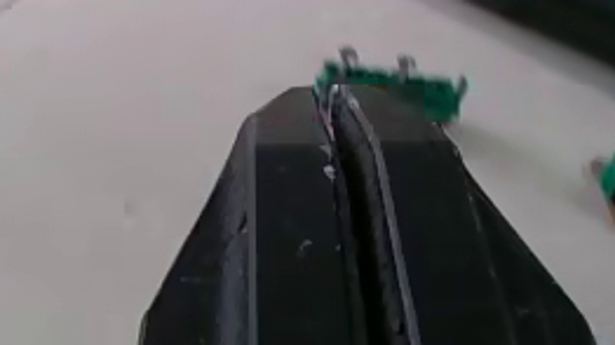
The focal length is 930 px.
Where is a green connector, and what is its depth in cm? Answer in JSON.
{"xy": [433, 95], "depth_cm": 29.3}
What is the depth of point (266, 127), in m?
0.077
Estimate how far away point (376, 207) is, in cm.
6.9
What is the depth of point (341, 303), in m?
0.061
